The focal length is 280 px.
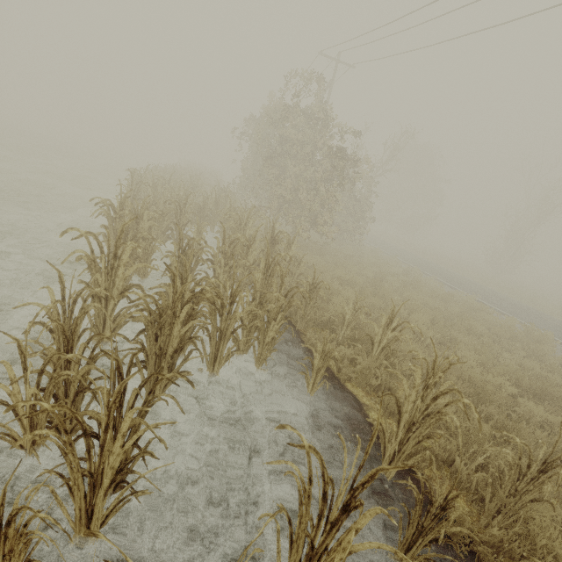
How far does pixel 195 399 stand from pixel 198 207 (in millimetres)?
9273

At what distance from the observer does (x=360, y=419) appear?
4.41 meters

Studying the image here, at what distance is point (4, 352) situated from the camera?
379cm

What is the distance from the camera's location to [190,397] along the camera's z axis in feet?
13.1

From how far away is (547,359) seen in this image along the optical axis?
8.93 m

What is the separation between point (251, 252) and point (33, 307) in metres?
4.21

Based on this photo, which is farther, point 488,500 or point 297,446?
point 488,500

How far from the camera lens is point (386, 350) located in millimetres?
5008

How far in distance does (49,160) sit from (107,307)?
66.2 feet

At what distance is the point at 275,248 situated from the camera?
7.94m

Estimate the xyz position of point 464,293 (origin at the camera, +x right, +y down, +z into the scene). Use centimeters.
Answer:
(1046, 73, 1605)

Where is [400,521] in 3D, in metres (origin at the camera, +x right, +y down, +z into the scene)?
(1.15, 2.30, 2.69)

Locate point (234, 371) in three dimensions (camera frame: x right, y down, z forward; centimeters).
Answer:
(-79, 152, 471)

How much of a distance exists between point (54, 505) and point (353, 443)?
3368 millimetres

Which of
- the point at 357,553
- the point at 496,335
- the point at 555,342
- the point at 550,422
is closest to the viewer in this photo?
the point at 357,553

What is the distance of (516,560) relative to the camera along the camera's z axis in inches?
109

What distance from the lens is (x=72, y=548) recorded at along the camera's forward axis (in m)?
2.26

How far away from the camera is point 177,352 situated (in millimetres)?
3713

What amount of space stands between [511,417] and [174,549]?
6.30 m

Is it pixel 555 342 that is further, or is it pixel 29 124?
pixel 29 124

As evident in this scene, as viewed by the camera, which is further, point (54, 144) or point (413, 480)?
point (54, 144)

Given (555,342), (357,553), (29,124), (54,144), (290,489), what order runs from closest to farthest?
(357,553) → (290,489) → (555,342) → (54,144) → (29,124)
